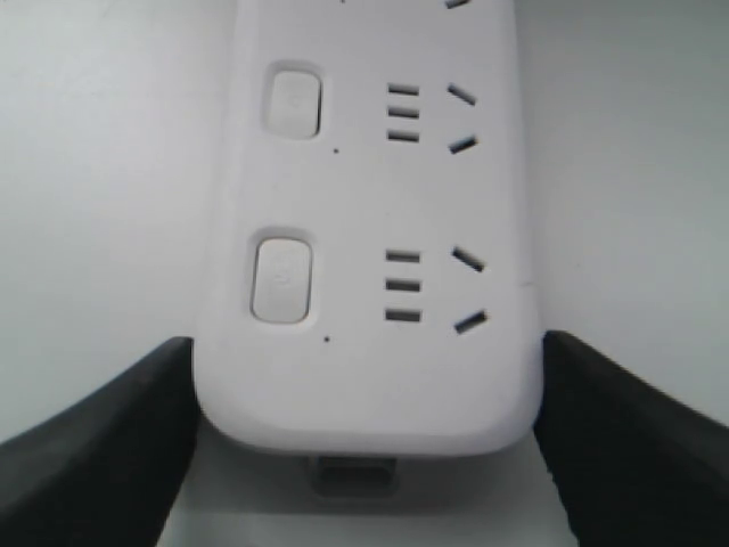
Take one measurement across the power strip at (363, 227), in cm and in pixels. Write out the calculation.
Physical size ≈ 6.8 cm
Opposite edges: (215, 227), (525, 227)
Size in pixels = 525 − 215 = 310 px
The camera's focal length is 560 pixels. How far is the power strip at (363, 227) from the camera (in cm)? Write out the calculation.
Distance from the camera = focal length × physical size ÷ size in pixels = 560 × 6.8 ÷ 310 = 12.3 cm
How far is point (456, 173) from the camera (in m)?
0.127
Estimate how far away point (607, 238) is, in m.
0.161
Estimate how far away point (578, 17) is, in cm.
18.6
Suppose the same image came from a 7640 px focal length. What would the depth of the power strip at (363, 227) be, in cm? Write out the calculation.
Distance from the camera = focal length × physical size ÷ size in pixels = 7640 × 6.8 ÷ 310 = 167.6 cm
